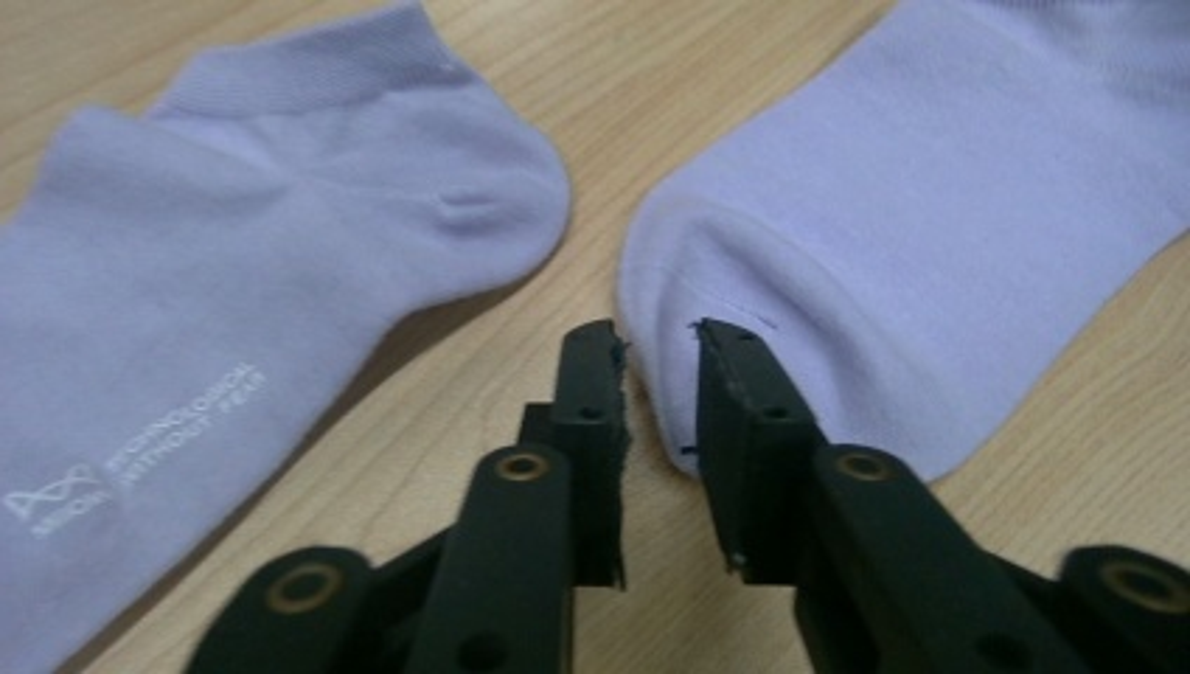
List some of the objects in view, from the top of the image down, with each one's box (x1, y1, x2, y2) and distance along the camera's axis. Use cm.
- lavender sock: [617, 0, 1190, 477]; 13.5 cm
- lavender sock: [0, 3, 570, 674]; 12.2 cm

